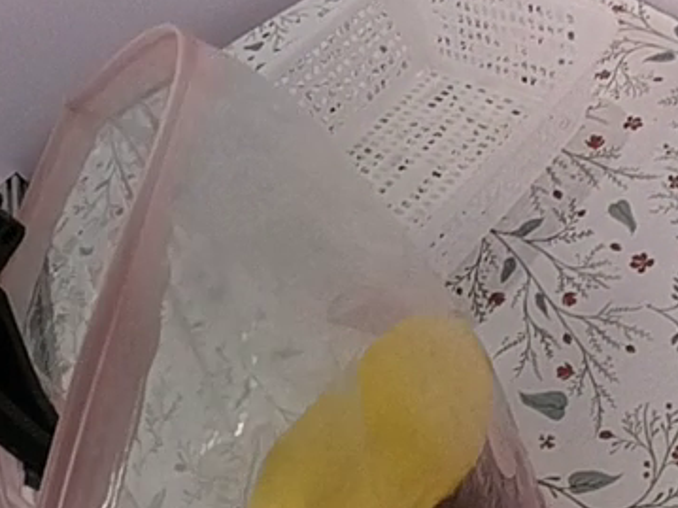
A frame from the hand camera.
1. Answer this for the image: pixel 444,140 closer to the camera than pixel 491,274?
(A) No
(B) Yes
A
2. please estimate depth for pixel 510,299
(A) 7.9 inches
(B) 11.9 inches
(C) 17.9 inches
C
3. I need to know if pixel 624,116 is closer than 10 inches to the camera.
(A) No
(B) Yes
A
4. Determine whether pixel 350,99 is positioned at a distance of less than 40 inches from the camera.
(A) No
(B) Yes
B
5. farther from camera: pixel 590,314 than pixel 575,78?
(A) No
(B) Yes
A
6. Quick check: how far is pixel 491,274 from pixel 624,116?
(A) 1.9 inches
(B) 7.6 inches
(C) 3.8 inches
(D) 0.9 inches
B
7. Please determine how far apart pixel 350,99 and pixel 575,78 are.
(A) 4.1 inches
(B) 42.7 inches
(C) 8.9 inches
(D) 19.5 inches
C
